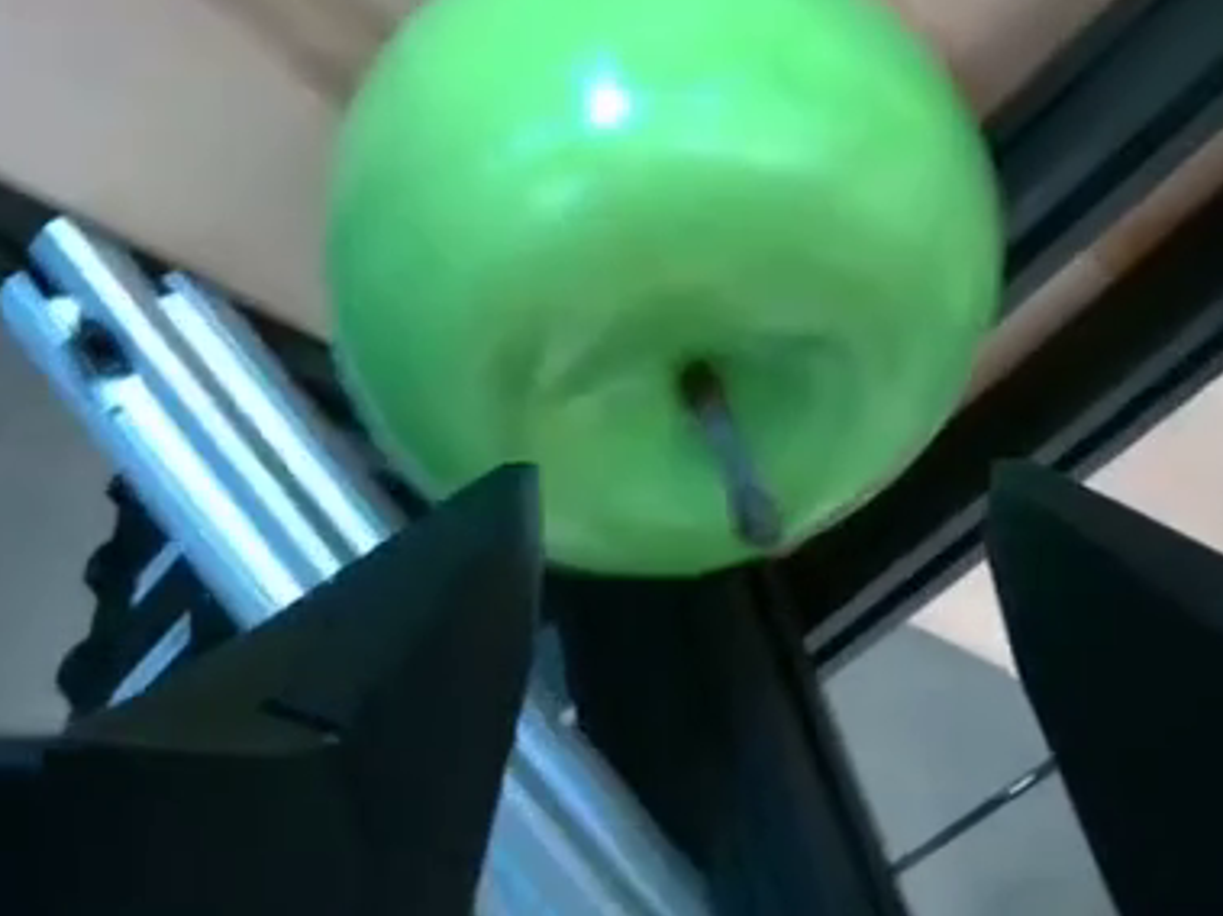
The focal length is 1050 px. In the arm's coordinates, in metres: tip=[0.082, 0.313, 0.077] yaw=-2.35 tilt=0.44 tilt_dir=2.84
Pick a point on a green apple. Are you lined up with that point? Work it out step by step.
Green apple: at (650, 224)
Where the gripper would land: (739, 351)
Gap right in the picture: about -0.010 m
Gap up in the picture: about 0.020 m
Picture right, in the arm's axes = (cos(yaw), sin(yaw)) = (cos(-2.35), sin(-2.35)) = (-0.703, -0.711)
Picture up, in the arm's axes = (-sin(yaw), cos(yaw)) = (0.711, -0.703)
Move = gap right * picture right + gap up * picture up = -0.010 * (-0.703, -0.711) + 0.020 * (0.711, -0.703) = (0.021, -0.007) m
New position = tip + move = (0.082, 0.313) + (0.021, -0.007) = (0.103, 0.306) m
Distance to move = sqrt(0.021^2 + (-0.007)^2) = 0.022 m
Lined up (within 0.02 m)? 0.022 >= 0.02, so no
